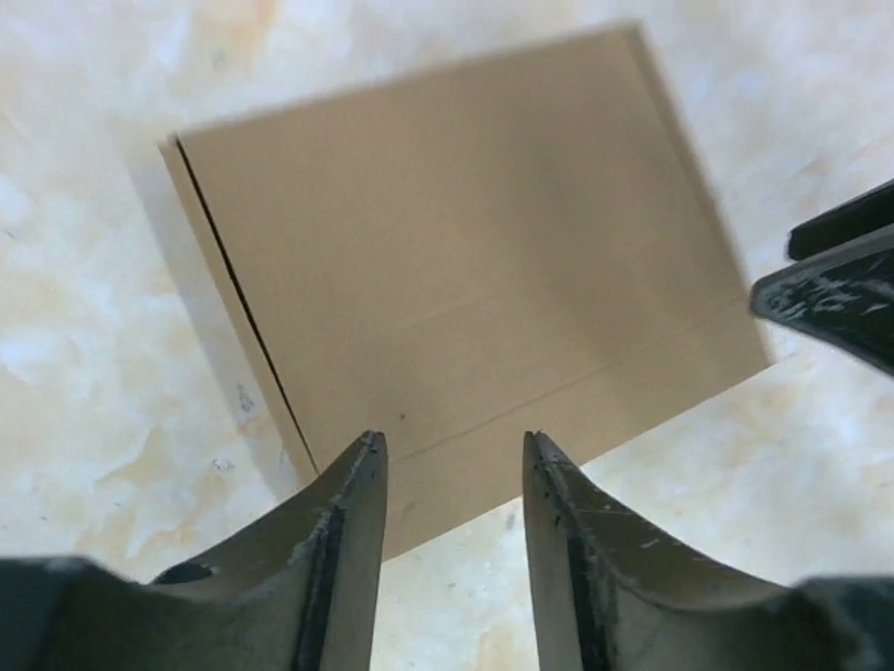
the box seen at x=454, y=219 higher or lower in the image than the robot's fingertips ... higher
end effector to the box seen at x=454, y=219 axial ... 5 inches
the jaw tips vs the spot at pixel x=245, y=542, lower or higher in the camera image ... higher
